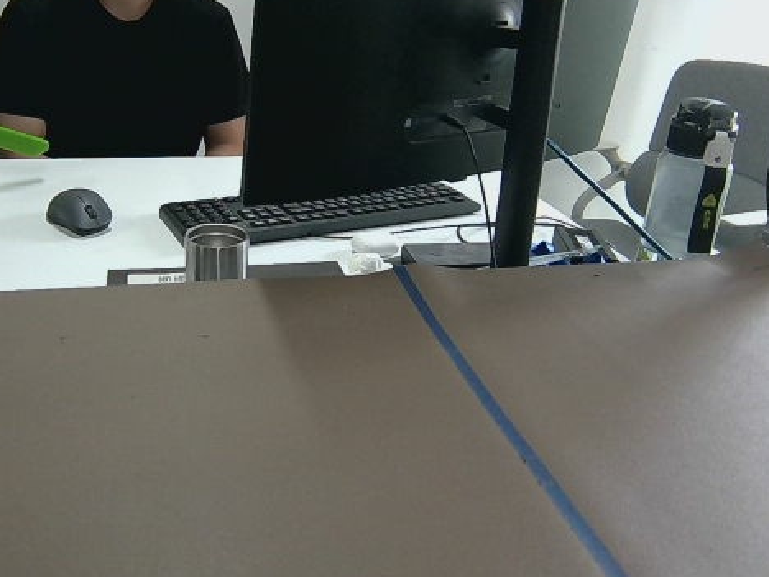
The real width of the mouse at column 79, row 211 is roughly 8.6 centimeters.
